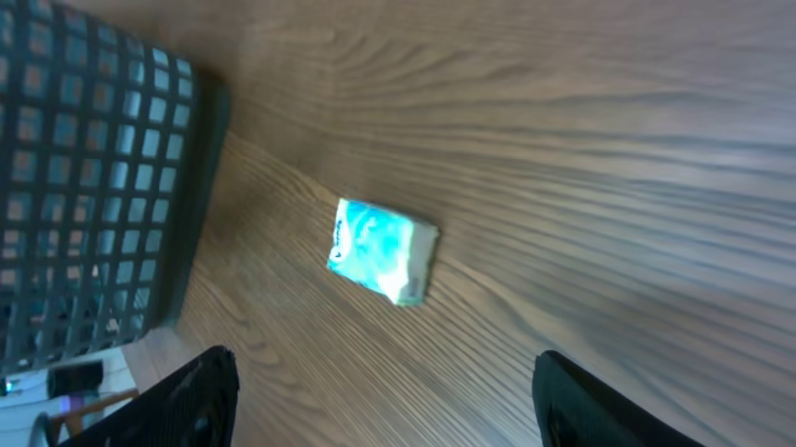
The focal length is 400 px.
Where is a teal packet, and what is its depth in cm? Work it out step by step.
Pixel: (382, 248)
Edge pixels: (372, 289), (390, 210)
Apparent size = √((390 - 372)² + (289 - 210)²) = 81 px
Physical size ≈ 5.0 cm
Distance = focal length × physical size / apparent size = 400 × 5.0 / 81 = 24.7 cm
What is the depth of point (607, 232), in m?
0.191
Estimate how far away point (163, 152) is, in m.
0.410
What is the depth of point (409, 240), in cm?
23.4
